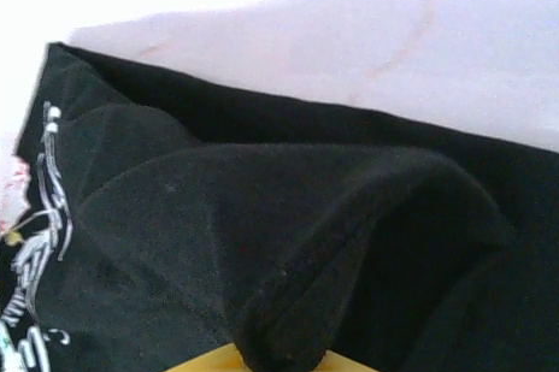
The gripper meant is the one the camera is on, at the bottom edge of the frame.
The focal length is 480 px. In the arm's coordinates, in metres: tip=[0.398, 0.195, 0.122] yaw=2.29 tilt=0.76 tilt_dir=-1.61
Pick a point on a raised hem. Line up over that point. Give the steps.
Raised hem: at (293, 320)
Where the gripper would land: (425, 292)
Gap right in the image ≈ 0.010 m (measured parallel to the ground, though from here the point appears left of the landing spot)
Gap up in the image ≈ 0.013 m (measured parallel to the ground, though from here the point appears below the landing spot)
Image right, in the arm's axes = (cos(yaw), sin(yaw)) = (cos(2.29), sin(2.29)) = (-0.659, 0.752)
Image up, in the arm's axes = (-sin(yaw), cos(yaw)) = (-0.752, -0.659)
Move = gap right * image right + gap up * image up = 0.010 * (-0.659, 0.752) + 0.013 * (-0.752, -0.659) = (-0.016, -0.001) m
Target = tip + move = (0.398, 0.195) + (-0.016, -0.001) = (0.382, 0.194) m
Distance to move = sqrt((-0.016)^2 + (-0.001)^2) = 0.016 m
Lined up to begin with (within 0.02 m)? 0.016 < 0.02, so yes
